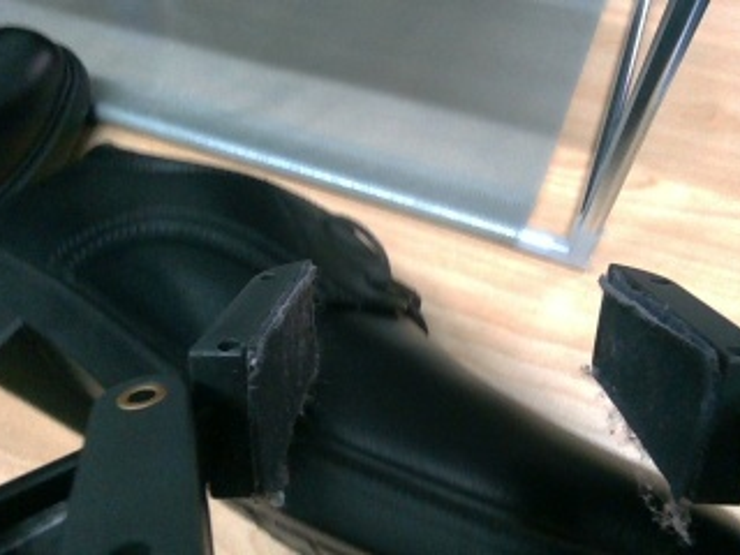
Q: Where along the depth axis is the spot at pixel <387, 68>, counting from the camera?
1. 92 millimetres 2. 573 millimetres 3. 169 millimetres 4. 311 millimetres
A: 4
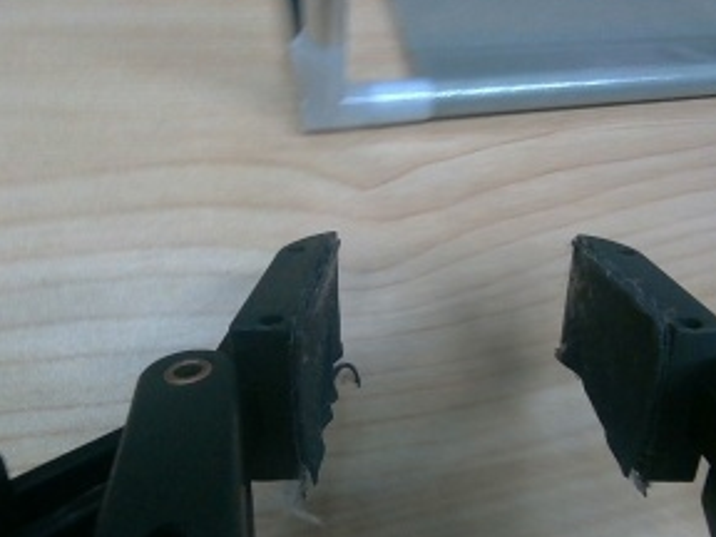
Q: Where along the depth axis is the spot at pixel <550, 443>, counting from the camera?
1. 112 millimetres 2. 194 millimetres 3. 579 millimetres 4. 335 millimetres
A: 1
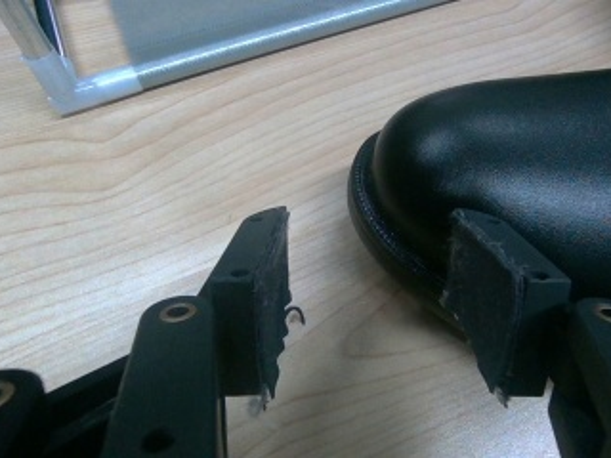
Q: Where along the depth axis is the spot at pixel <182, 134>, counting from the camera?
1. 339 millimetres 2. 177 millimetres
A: 2
